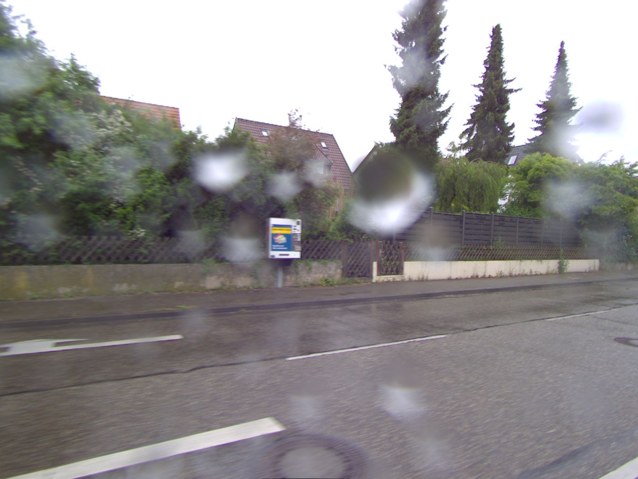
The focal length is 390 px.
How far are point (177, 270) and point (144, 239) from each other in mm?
1097

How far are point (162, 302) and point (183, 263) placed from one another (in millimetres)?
1012

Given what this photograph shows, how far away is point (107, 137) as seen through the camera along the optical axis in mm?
8652

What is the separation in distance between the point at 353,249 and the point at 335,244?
688mm

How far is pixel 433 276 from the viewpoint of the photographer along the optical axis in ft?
46.1

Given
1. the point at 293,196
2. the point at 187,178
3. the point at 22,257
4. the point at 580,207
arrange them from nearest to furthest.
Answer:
the point at 22,257 < the point at 187,178 < the point at 293,196 < the point at 580,207

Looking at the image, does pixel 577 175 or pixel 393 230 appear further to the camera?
pixel 577 175

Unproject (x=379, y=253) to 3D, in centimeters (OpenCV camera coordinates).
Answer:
(193, 44, 1268)

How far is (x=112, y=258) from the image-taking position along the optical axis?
8675mm

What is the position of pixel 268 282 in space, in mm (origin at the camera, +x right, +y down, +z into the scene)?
(-1362, 1108, 10605)

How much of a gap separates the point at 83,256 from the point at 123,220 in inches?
44.1

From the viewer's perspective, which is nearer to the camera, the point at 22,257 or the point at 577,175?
the point at 22,257

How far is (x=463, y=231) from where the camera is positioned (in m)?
16.2

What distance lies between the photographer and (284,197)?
430 inches

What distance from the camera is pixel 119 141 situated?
872 cm

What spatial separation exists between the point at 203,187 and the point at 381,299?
212 inches

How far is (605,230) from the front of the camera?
21454 millimetres

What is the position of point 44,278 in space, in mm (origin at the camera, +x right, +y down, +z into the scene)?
(-5671, 774, 7908)

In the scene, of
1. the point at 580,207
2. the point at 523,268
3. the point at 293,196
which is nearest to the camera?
the point at 293,196

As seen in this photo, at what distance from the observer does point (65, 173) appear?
8.01 m

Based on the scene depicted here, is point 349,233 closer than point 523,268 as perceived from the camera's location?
Yes

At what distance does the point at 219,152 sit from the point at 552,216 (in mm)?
19468

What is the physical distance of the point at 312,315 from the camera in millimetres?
11309
